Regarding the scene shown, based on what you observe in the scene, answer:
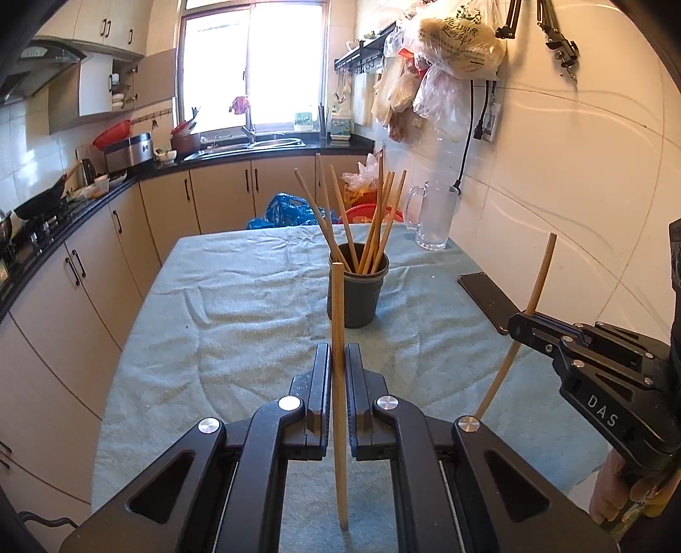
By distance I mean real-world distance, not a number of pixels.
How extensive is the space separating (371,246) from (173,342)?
32.6 centimetres

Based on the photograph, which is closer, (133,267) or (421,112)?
(421,112)

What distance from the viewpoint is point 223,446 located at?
2.19 inches

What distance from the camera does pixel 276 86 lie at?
1.49m

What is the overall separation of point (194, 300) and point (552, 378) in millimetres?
614

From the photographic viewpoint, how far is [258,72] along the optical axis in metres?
1.39

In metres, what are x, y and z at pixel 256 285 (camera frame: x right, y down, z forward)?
(-0.144, 0.003, 0.449)

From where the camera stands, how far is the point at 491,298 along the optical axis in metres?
0.44

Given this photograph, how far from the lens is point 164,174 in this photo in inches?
45.64

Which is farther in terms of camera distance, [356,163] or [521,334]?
[356,163]

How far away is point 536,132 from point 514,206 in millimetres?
207

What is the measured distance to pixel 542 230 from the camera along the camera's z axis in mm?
459

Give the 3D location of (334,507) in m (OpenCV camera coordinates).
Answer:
(-0.004, 0.213, 0.182)

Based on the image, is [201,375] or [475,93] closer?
[201,375]

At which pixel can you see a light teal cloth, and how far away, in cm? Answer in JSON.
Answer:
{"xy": [256, 306], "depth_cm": 40.4}

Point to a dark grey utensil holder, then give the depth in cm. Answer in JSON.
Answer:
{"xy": [358, 289], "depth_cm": 33.6}

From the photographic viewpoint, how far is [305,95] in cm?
158.8

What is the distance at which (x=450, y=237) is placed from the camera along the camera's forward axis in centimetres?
82.8

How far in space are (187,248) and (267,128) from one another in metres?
1.56
